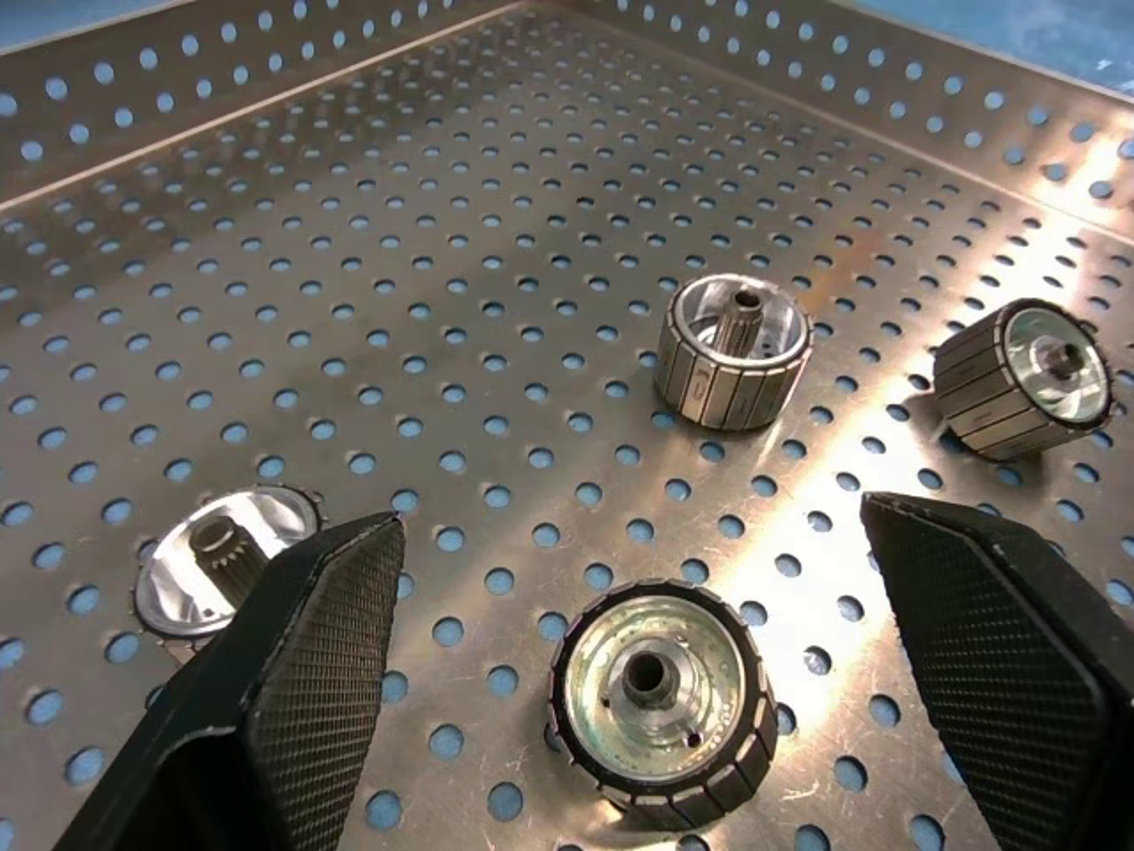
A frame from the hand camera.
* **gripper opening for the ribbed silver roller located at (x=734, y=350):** 39 millimeters
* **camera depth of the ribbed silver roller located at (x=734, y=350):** 191 millimeters
